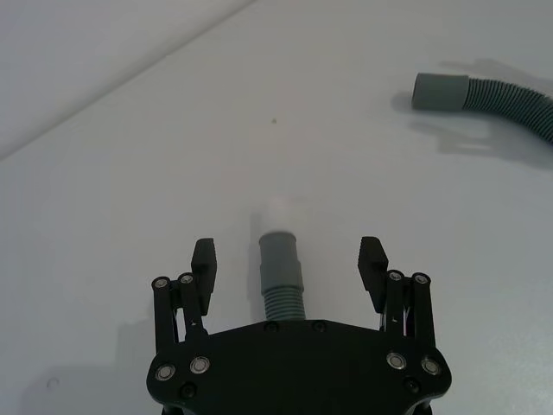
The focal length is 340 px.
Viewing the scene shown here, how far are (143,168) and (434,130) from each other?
0.843 ft

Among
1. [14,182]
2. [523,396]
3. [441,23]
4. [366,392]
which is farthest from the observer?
[441,23]

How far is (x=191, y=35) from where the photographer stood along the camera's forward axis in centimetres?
39.2

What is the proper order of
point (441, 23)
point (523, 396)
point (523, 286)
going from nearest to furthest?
point (523, 396), point (523, 286), point (441, 23)

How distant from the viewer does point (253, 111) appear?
1.082 feet

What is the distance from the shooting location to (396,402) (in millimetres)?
89

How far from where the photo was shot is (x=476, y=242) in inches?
9.08

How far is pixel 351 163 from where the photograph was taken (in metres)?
0.280

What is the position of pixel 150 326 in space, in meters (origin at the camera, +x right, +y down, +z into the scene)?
(-0.085, 0.080, 0.231)

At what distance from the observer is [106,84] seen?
35.7 cm

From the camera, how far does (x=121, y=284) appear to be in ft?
0.818

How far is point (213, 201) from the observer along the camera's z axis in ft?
0.917

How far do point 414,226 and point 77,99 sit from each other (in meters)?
0.346

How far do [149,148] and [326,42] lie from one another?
225 mm

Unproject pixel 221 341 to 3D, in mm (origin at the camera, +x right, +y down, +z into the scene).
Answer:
(-17, 42, 107)

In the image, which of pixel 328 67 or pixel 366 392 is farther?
pixel 328 67

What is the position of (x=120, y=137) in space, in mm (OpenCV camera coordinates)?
(-153, -70, 334)

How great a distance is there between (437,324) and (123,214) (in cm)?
24.8

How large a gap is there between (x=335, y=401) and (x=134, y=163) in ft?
0.930

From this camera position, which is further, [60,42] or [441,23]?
[441,23]

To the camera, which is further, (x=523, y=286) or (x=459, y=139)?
(x=459, y=139)

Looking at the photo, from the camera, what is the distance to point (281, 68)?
36.1cm

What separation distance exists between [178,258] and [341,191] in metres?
0.136
